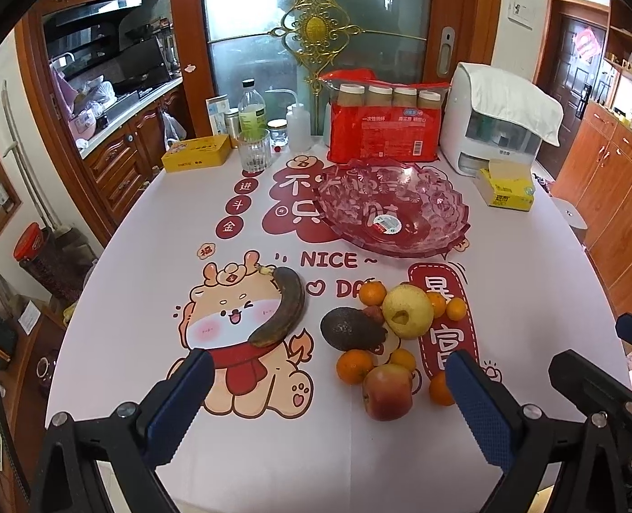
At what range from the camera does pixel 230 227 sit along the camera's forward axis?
1.696 ft

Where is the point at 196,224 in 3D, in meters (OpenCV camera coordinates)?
(-0.244, -0.067, 0.527)

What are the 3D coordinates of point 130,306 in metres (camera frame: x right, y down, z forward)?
(-0.326, 0.081, 0.402)

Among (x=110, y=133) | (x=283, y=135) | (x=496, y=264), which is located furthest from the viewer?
(x=110, y=133)

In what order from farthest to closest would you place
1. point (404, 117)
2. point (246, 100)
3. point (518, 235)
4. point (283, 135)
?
1. point (283, 135)
2. point (246, 100)
3. point (404, 117)
4. point (518, 235)

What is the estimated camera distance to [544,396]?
0.901ft

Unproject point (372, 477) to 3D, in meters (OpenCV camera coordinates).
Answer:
(0.063, 0.256, 0.243)

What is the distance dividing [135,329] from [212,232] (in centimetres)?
23.4

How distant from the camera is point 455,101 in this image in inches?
21.36

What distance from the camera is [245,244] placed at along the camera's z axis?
0.483m

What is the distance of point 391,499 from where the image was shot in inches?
8.71

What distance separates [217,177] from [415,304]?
54.2 centimetres

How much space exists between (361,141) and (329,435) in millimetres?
583

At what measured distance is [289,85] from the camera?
0.693 metres

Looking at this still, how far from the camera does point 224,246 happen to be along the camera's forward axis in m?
0.484

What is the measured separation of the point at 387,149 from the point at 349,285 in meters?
0.384

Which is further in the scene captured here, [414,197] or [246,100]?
[246,100]

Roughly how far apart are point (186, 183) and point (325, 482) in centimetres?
68.2

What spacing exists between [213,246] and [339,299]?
25.1cm

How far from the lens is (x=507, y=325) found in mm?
361

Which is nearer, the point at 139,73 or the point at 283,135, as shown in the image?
the point at 283,135

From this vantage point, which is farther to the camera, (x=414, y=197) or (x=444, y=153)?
(x=444, y=153)

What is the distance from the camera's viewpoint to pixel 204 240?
0.495 metres
